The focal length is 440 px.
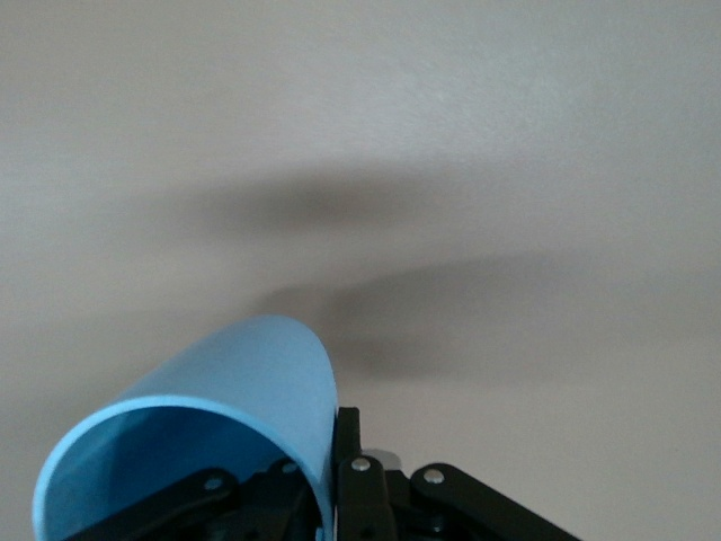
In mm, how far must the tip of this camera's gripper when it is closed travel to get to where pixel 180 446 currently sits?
59

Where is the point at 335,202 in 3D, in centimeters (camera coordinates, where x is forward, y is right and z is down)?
(24.0, -1.6, -3.8)

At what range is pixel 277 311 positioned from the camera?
0.837 feet

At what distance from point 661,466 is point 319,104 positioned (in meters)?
0.301

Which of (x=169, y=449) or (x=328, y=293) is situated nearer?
(x=169, y=449)

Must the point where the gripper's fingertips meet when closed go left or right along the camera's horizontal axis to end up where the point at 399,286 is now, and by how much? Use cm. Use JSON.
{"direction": "right", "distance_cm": 3.1}

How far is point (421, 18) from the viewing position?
216 mm

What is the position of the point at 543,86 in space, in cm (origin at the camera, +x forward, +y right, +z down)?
(22.2, 9.2, -9.6)

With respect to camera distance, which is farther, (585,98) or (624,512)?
(624,512)

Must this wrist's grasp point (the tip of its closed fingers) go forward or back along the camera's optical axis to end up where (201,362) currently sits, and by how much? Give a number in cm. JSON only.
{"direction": "back", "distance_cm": 3.4}

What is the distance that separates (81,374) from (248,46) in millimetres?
218

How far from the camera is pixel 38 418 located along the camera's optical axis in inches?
10.85

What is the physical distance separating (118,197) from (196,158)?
51 millimetres

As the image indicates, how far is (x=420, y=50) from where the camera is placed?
0.220 meters

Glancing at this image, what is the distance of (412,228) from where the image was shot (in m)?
0.242

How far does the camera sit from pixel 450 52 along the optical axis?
22.0cm

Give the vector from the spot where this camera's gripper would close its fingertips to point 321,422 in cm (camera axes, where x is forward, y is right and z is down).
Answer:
(-3.0, -0.2, -1.4)

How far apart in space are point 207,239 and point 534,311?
19.1 cm

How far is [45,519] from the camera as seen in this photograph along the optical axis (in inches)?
4.40

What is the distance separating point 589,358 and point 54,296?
1.048ft

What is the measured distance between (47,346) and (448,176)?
0.260 m

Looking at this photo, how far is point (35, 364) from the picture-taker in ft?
0.875

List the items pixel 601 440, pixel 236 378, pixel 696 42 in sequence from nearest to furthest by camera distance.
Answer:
1. pixel 236 378
2. pixel 696 42
3. pixel 601 440

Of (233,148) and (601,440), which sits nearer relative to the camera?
(233,148)

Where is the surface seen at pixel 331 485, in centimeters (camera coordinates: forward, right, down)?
(11.6, -0.8, 5.7)

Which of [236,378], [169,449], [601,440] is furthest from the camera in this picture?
[601,440]

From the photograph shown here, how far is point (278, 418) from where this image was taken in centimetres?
11.2
